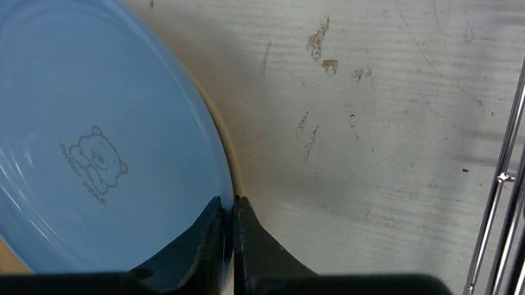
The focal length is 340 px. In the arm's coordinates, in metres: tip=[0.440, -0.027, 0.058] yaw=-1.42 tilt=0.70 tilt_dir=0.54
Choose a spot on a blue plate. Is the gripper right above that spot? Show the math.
Blue plate: at (99, 160)
Spot straight below the gripper: (261, 173)
Gap right in the image: about -0.076 m
Gap up in the image: about 0.011 m
Image right, in the arm's axes = (cos(yaw), sin(yaw)) = (cos(-1.42), sin(-1.42)) = (0.150, -0.989)
Image up, in the arm's axes = (-sin(yaw), cos(yaw)) = (0.989, 0.150)
Move = gap right * image right + gap up * image up = -0.076 * (0.150, -0.989) + 0.011 * (0.989, 0.150) = (-0.001, 0.077) m
Target = tip + move = (0.440, -0.027) + (-0.001, 0.077) = (0.439, 0.050) m
Length of the move = sqrt((-0.001)^2 + 0.077^2) = 0.077 m
Lined up (within 0.02 m)? 0.077 >= 0.02, so no
